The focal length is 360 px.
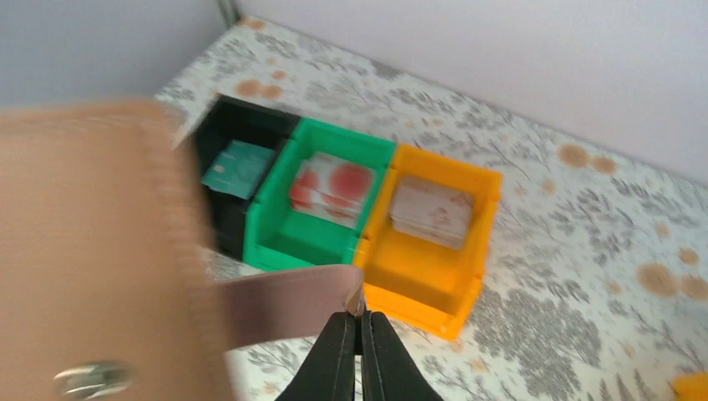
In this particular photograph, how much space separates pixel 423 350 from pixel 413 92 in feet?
1.229

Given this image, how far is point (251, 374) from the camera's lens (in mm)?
374

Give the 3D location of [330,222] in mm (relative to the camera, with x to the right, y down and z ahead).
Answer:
(-32, 24, 453)

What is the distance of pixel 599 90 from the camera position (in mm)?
441

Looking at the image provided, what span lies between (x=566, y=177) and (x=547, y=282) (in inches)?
6.08

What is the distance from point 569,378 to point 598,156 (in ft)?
0.978

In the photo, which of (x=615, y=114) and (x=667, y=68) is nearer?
(x=667, y=68)

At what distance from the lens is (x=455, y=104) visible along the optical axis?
0.542 metres

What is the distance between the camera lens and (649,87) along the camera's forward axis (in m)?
0.410

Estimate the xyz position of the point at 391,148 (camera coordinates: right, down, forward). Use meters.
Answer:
(0.042, -0.063, 0.410)

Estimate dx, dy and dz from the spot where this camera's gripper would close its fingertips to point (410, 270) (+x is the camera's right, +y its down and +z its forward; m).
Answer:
(0.062, 0.044, 0.324)

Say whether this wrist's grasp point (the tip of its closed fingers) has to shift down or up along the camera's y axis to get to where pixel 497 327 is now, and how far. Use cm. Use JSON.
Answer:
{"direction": "down", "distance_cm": 10.0}

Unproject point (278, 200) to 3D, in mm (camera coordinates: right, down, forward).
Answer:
(-89, -3, 412)

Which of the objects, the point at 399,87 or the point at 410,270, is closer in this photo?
the point at 410,270

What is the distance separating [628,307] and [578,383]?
108mm

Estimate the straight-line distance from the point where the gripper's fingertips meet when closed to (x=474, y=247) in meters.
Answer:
0.292

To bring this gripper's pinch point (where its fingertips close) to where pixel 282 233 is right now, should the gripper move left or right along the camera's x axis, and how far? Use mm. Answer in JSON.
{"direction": "left", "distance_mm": 92}

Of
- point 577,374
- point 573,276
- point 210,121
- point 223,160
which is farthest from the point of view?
point 223,160

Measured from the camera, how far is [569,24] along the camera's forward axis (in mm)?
401

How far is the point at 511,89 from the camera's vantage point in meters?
0.506

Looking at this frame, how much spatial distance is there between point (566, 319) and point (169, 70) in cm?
70.0

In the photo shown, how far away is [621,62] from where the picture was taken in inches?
15.89

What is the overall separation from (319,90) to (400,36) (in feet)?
0.482

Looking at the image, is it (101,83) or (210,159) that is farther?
(101,83)

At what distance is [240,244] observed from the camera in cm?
39.3

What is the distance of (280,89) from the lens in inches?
22.43

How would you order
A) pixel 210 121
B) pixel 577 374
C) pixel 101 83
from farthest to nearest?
pixel 101 83 > pixel 210 121 > pixel 577 374
